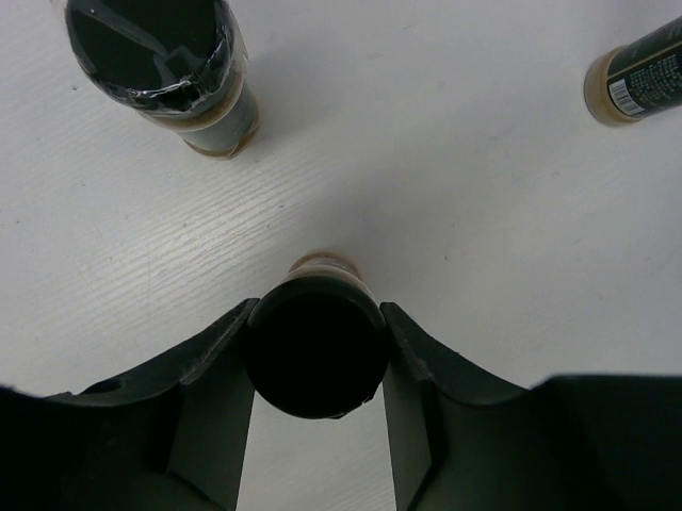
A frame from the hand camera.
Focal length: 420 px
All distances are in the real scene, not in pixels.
Please determine how far apart the point at (528, 384) and the point at (326, 208) are. Roughly 15.0 cm.
Which lies at the greater depth: the point at (44, 376) or the point at (102, 42)? The point at (44, 376) is further.
Is the point at (591, 240) more distant from the camera than 40 cm? Yes or no? no
